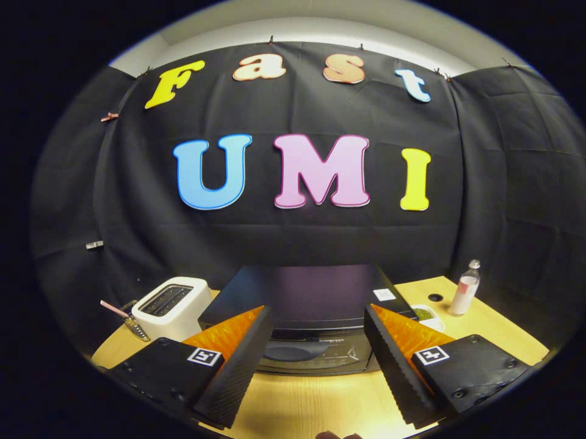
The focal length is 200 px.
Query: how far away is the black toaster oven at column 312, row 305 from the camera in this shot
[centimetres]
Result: About 28.3cm
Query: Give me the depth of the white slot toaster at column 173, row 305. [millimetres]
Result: About 309mm
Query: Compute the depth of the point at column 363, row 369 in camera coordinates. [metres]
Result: About 0.245m
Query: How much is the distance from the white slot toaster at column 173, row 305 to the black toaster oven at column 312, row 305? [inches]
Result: About 10.8in
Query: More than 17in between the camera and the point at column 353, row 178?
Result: Yes
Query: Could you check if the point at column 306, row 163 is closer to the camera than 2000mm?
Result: Yes
